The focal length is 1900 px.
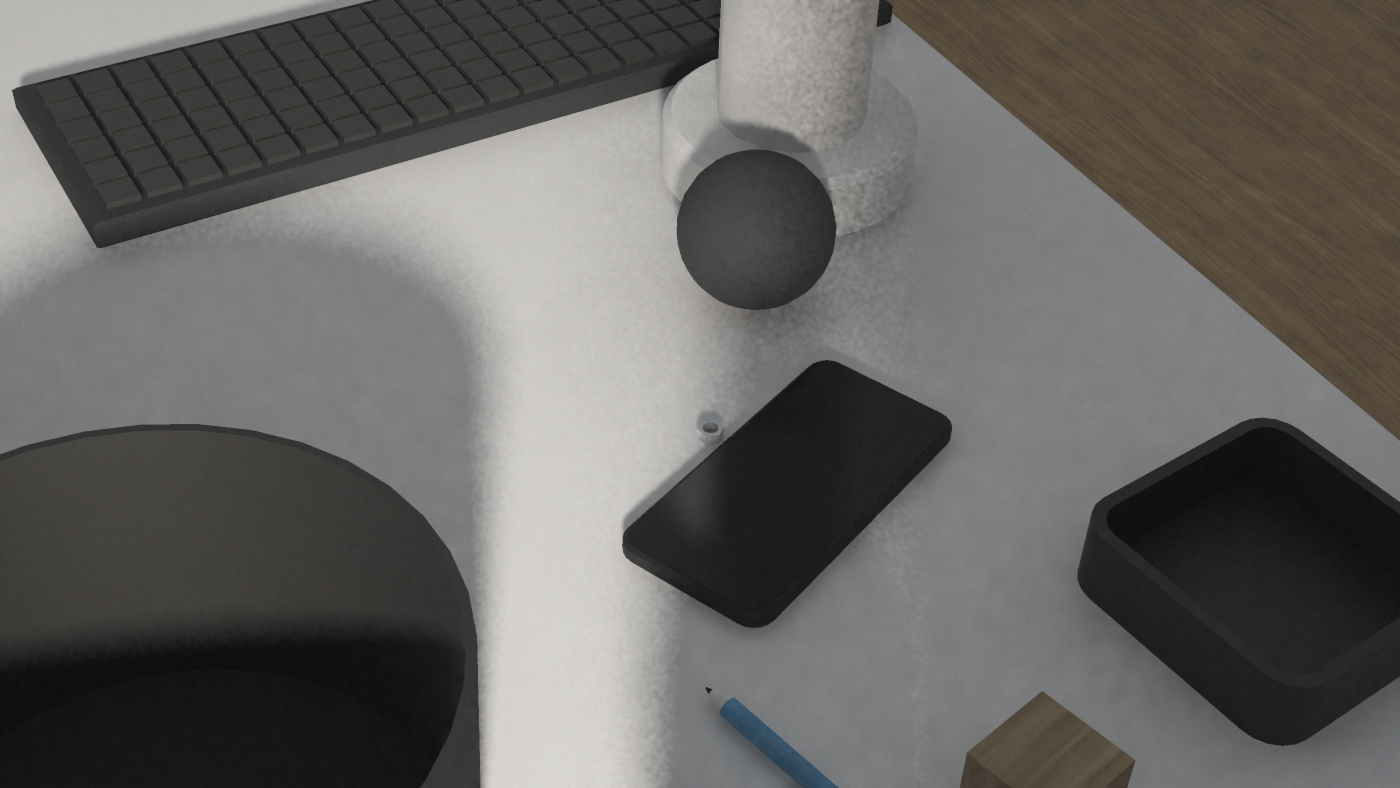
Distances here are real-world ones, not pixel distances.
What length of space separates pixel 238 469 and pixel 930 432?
0.290 meters

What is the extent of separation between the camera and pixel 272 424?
0.770m

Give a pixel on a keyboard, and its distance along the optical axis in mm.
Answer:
(343, 98), 922 mm

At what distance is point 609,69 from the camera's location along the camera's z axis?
95.5cm

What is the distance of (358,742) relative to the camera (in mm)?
645

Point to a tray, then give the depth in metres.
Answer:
(1259, 573), 0.722 metres

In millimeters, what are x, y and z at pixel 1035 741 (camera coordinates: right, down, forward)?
(108, 112, 613)

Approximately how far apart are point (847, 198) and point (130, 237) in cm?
32.4

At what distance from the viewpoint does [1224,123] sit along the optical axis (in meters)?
2.387

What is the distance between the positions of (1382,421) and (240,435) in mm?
1615

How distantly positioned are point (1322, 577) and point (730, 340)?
261mm

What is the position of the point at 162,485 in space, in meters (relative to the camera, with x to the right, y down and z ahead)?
(-0.173, 0.029, 0.611)

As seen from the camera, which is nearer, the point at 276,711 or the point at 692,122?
the point at 276,711

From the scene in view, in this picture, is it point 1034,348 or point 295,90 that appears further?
point 295,90

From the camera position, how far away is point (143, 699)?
2.152ft

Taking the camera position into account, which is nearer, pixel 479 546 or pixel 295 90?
pixel 479 546

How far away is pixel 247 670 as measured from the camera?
26.27 inches

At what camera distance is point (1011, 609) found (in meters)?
0.708

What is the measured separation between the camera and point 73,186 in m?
0.865
